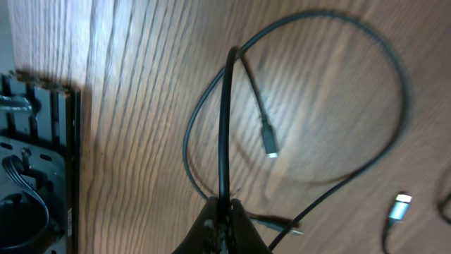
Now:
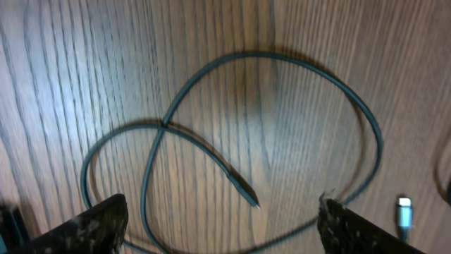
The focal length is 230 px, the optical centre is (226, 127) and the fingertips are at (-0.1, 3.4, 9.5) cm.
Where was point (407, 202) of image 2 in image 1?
[407, 199]
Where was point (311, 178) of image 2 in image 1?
[338, 151]
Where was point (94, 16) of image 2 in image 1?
out of view
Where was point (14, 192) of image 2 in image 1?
[82, 77]
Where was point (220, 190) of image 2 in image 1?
[257, 135]
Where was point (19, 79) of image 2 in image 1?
out of view
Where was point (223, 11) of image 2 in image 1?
out of view
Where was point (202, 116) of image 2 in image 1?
[271, 63]
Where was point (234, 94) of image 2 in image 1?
[307, 52]
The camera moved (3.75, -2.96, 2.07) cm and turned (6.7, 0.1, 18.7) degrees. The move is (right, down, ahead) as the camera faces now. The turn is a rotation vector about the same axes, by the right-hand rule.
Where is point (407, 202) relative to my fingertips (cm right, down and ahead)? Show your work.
Same point in image 1: (407, 199)
Lens distortion: small
Without the rotation = (407, 199) rotated by (-6.7, -0.1, -18.7) degrees = (430, 164)
Shift in y = 164 - 202 = -38 px
Pixels from centre = 164 - 127 = 37 px
Depth = (focal length * move down - pixels from centre * move ahead) / shift = (230 * (-2.96) - 37 * 2.07) / (-38) = (-680.8 - 76.59) / (-38) = -757.39 / (-38) = 19.9 cm
Right of the camera ~ 16.0 cm
Down from the camera ~ 6.5 cm
Offset = (right, down, depth) - fingertips = (16.0, 6.5, 19.9) - (-0.1, 3.4, 9.5) = (16.1, 3.1, 10.4) cm
Between the fingers? no
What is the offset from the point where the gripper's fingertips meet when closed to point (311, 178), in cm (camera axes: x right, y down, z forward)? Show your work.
Same point in image 1: (338, 151)
Lens distortion: small
Without the rotation = (338, 151) rotated by (-6.7, -0.1, -18.7) degrees = (345, 140)
Shift in y = 140 - 178 = -38 px
Pixels from centre = 140 - 127 = 13 px
Depth = (focal length * move down - pixels from centre * move ahead) / shift = (230 * (-2.96) - 13 * 2.07) / (-38) = (-680.8 - 26.91) / (-38) = -707.71 / (-38) = 18.6 cm
Right of the camera = (x - centre x) * depth / focal length = (311 - 226) * 18.6 / 230 = 6.9 cm
Down from the camera = (y - centre y) * depth / focal length = (178 - 127) * 18.6 / 230 = 4.1 cm
Offset = (right, down, depth) - fingertips = (6.9, 4.1, 18.6) - (-0.1, 3.4, 9.5) = (7.0, 0.7, 9.1) cm
Between the fingers? no
